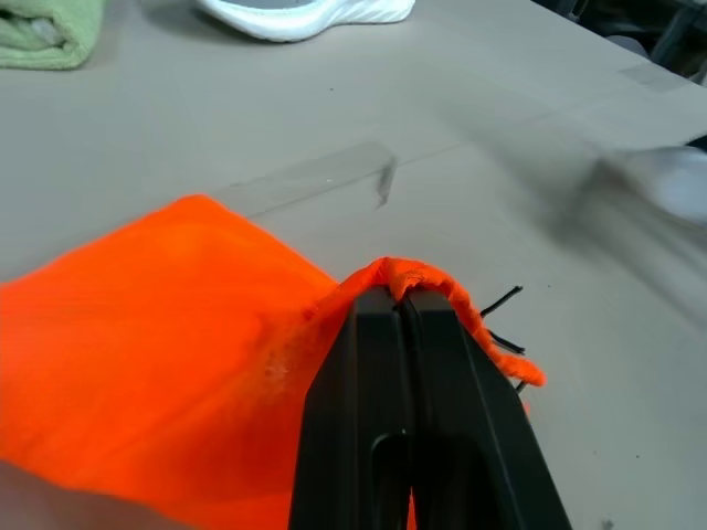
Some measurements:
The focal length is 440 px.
Prompt: Could you check which is nearer to the camera, the spot at (x=420, y=28) or the spot at (x=612, y=186)?
Response: spot at (x=612, y=186)

Prompt: camera to the spot at (x=447, y=282) distance pls
(Unit: meters) Leave out the unit.
Response: 0.099

Prompt: Which of the two, the spot at (x=133, y=27) or the spot at (x=368, y=221), is further from the camera?
Response: spot at (x=133, y=27)

Prompt: How far would I have to move to get from the spot at (x=133, y=27) to the spot at (x=323, y=381) in a straight line? (Unit: meters) Leave out the unit.
Response: 0.398

Prompt: Okay, the spot at (x=323, y=381) versus the spot at (x=194, y=209): which one's closer to the camera?
Response: spot at (x=323, y=381)

Prompt: Give me the direct distance from the spot at (x=447, y=282) to the spot at (x=368, y=221). (Unit: meters) Leave out the unit.
Response: 0.150

